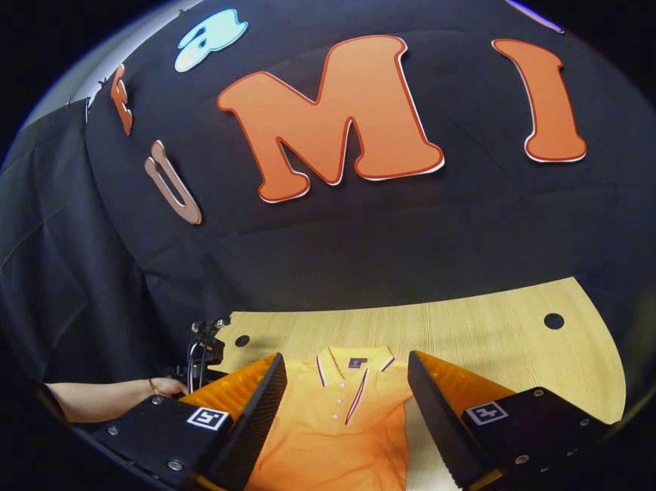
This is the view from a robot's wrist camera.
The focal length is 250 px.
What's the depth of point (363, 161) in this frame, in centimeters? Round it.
Around 40 centimeters.
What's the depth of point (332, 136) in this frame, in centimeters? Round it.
Around 39 centimeters.
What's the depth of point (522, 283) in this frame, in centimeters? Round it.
Around 45 centimeters.
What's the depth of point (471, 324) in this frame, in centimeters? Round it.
Around 46 centimeters.
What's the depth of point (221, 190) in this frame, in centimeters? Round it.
Around 53 centimeters.
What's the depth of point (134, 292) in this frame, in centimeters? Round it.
Around 71 centimeters.
